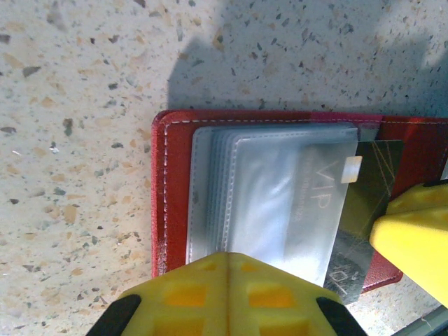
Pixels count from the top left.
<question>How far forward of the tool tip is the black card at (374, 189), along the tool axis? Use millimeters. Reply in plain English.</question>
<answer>The axial distance from the jaws to the black card at (374, 189) is 33 mm.</answer>
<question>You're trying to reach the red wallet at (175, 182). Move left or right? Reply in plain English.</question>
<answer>Measured against the claw, the red wallet at (175, 182) lies left.</answer>
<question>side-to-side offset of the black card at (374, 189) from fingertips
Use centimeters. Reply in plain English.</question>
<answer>The lateral move that lines the hand up with the black card at (374, 189) is 6.3 cm to the right.</answer>
